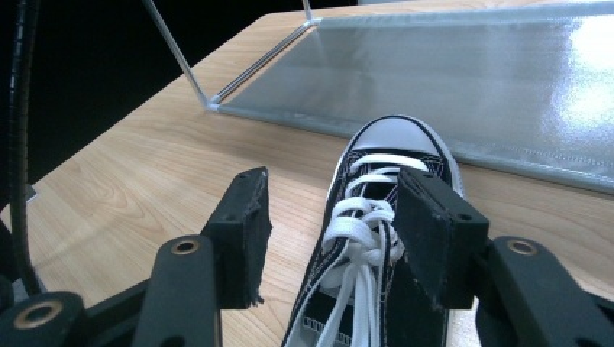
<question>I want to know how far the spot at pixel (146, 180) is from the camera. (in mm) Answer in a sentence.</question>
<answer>The camera sees the spot at pixel (146, 180) at a depth of 372 millimetres.</answer>
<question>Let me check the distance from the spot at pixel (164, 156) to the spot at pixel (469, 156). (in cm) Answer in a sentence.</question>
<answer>The straight-line distance between the spot at pixel (164, 156) and the spot at pixel (469, 156) is 34.2 centimetres.</answer>
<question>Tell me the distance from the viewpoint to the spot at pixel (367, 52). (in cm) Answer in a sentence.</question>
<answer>Relative to the camera, the spot at pixel (367, 52) sits at a depth of 41.8 centimetres.</answer>
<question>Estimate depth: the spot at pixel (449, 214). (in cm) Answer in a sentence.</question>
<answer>Seen from the camera, the spot at pixel (449, 214) lies at a depth of 7.3 centimetres.</answer>
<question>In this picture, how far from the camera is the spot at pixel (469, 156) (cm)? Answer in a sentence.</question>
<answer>The camera sees the spot at pixel (469, 156) at a depth of 24.4 centimetres.</answer>
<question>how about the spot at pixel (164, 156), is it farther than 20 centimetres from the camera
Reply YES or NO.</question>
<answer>YES</answer>
